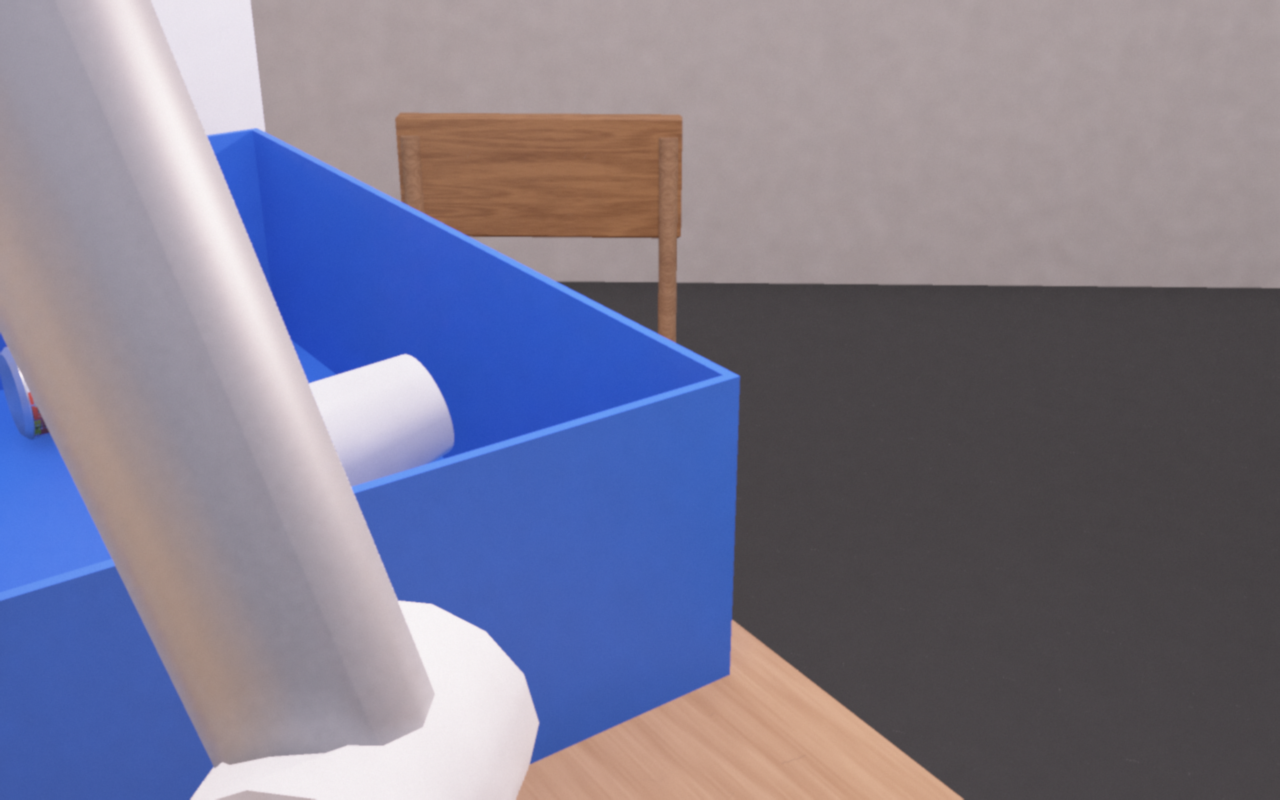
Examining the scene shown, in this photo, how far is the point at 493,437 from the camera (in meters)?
0.867

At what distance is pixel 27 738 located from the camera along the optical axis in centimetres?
49.8

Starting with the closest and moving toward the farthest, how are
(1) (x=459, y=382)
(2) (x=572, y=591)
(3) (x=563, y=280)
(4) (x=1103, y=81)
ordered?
(2) (x=572, y=591), (1) (x=459, y=382), (4) (x=1103, y=81), (3) (x=563, y=280)

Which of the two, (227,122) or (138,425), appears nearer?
(138,425)

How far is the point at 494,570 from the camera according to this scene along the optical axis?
60.1 centimetres

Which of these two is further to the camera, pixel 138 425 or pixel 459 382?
pixel 459 382

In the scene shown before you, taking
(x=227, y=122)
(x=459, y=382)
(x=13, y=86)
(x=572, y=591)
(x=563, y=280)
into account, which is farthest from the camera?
(x=563, y=280)

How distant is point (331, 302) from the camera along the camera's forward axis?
40.81 inches

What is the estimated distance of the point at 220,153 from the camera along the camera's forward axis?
107.5cm

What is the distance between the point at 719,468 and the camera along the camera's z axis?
66.2cm

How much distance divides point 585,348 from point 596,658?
0.176 meters

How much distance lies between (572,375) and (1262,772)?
1627 millimetres

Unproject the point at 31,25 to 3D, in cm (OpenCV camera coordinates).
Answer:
(-11.4, -7.0, 25.8)

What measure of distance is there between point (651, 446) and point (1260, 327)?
332.9 cm

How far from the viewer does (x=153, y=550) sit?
11.61 inches

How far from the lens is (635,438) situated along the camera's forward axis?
2.043 feet

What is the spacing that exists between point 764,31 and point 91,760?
3.277 m

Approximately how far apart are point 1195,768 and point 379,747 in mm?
1933

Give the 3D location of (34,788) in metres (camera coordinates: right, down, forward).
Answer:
(-0.222, 0.143, 0.506)

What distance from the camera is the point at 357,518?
1.053 ft

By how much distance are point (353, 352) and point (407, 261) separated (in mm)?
143

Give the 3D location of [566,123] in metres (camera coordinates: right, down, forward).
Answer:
(-0.107, -0.403, 2.012)
